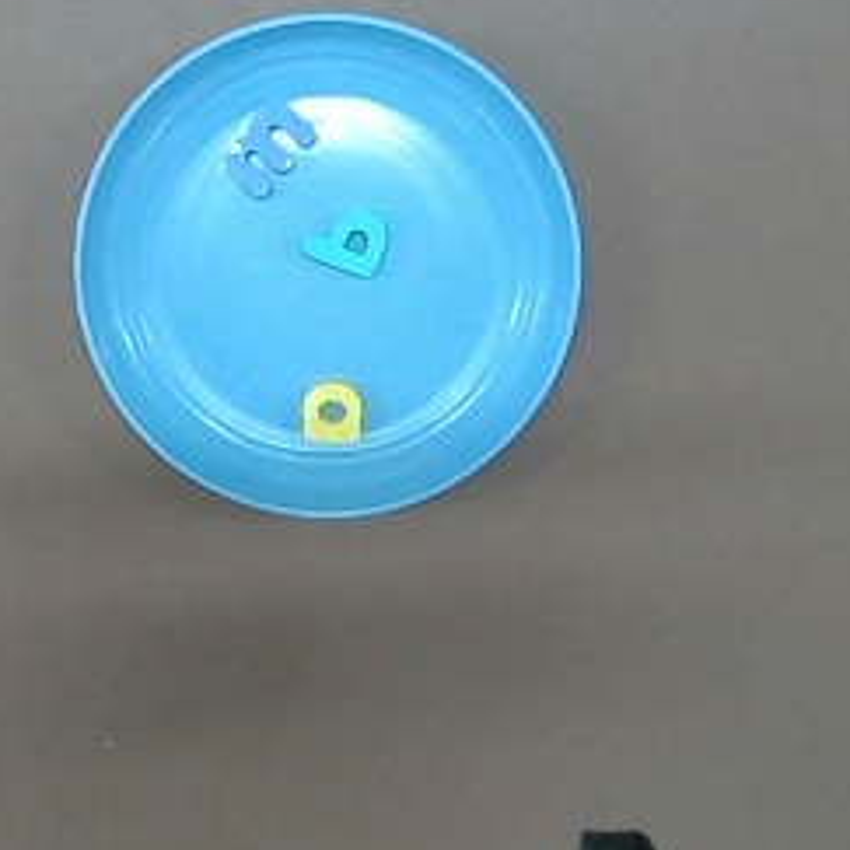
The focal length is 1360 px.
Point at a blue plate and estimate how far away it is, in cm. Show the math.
Location: (323, 257)
Edges: (75, 265), (578, 265)
Size in the image = 578 - 75 = 503 px
Actual size: about 19.6 cm
Distance from the camera = focal length * actual size / size in the image = 1360 * 19.6 / 503 = 53.0 cm
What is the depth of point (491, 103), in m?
0.521
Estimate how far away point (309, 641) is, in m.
0.576
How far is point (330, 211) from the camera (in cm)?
54.4
